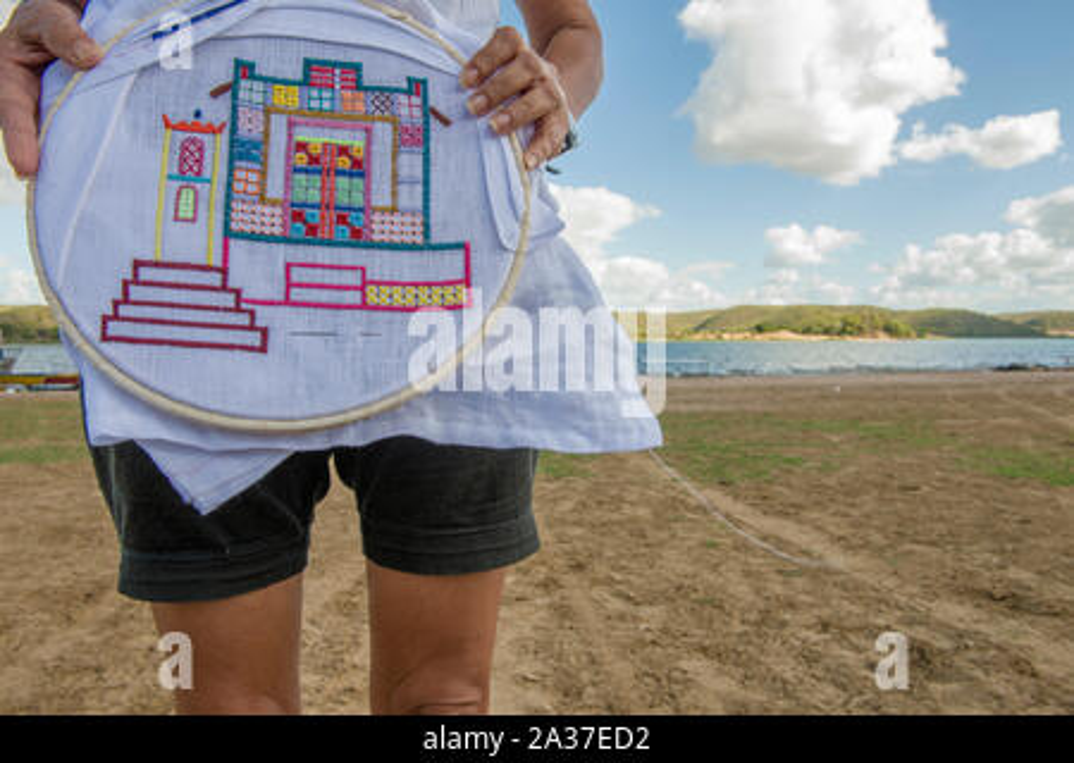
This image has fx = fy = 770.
the black shorts length estimate	43 cm
the black shorts observed depth	79 cm
